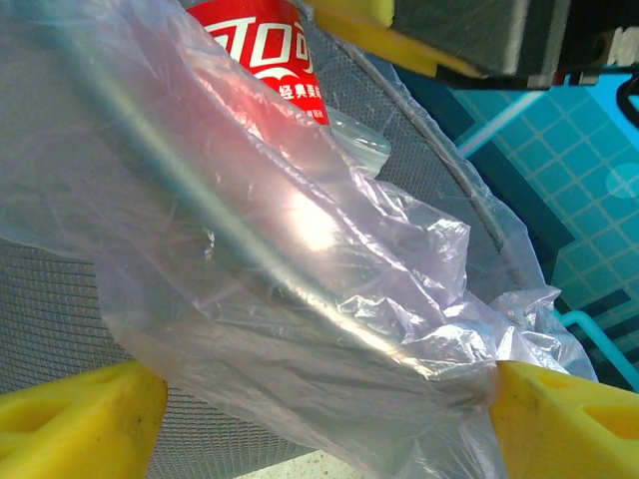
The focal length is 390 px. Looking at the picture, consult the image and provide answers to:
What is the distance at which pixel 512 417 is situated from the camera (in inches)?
3.20

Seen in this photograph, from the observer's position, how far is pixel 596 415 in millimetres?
68

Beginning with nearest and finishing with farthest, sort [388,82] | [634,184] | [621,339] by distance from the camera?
1. [388,82]
2. [634,184]
3. [621,339]

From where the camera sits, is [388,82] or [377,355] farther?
[388,82]

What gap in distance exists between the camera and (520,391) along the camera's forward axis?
0.078m

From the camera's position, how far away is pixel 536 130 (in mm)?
481

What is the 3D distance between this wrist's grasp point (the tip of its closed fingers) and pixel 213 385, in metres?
0.026

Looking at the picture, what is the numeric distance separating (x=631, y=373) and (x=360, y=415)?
2.094 ft

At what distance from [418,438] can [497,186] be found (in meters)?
0.492

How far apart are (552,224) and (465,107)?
0.193 meters

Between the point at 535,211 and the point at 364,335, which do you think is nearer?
the point at 364,335

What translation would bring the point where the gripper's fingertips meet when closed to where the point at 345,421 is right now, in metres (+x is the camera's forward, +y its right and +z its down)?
(-0.002, 0.005, 0.009)

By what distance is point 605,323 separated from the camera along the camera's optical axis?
53.5 centimetres

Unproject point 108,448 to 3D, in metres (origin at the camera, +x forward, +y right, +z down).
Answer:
(0.070, -0.038, 0.038)

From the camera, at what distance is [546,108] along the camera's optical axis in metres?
0.469

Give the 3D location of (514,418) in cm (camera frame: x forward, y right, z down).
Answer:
(8.0, 4.1, 3.8)

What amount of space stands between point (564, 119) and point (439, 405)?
50.3cm

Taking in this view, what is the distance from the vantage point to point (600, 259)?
508 millimetres

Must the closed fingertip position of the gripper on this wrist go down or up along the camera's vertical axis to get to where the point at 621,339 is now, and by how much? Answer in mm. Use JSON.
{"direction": "down", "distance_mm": 106}

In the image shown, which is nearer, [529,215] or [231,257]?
[231,257]

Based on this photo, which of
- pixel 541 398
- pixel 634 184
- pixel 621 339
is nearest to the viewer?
pixel 541 398

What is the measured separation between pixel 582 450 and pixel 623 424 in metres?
0.015

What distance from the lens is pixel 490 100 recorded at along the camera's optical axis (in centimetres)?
48.7

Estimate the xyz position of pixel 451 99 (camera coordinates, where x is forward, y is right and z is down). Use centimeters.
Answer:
(50.3, 17.2, -18.2)

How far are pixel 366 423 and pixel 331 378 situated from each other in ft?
0.060

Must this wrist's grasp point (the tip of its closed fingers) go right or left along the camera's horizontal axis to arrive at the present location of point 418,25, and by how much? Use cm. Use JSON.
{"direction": "right", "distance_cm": 2.5}

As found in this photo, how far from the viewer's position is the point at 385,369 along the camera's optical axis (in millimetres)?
79
